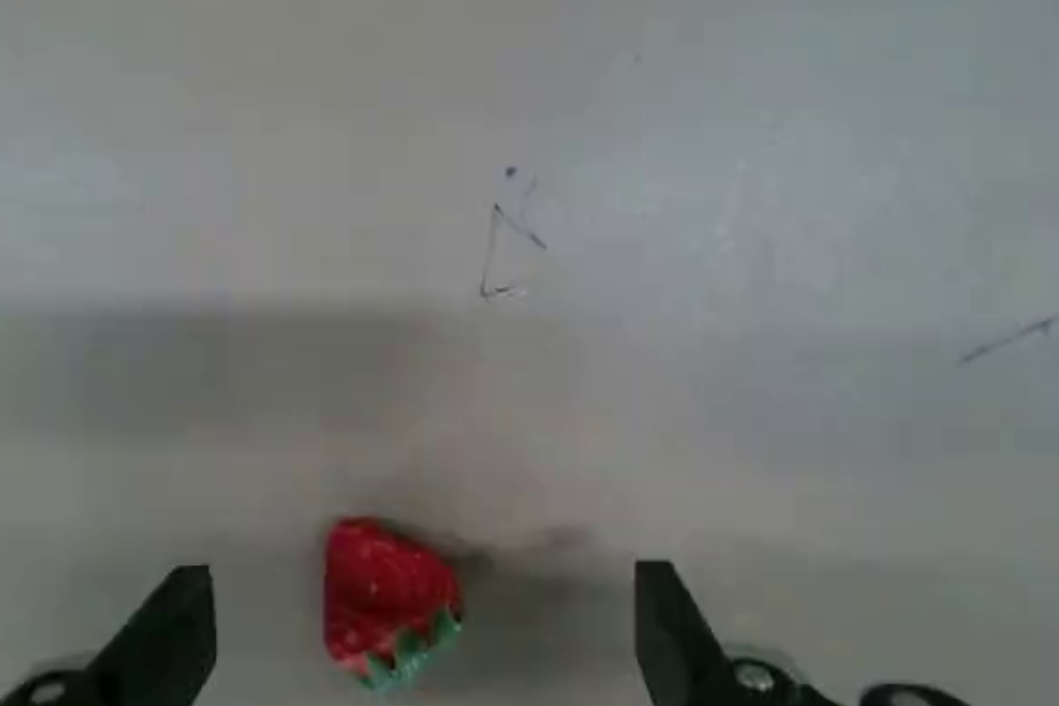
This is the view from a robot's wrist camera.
Operator: Need depth of the strawberry from the camera. Answer in a sentence.
Robot: Looking through the camera, the strawberry is about 15.6 cm away.
Operator: Is the strawberry more than 1 cm wide, edge to edge?
Robot: yes
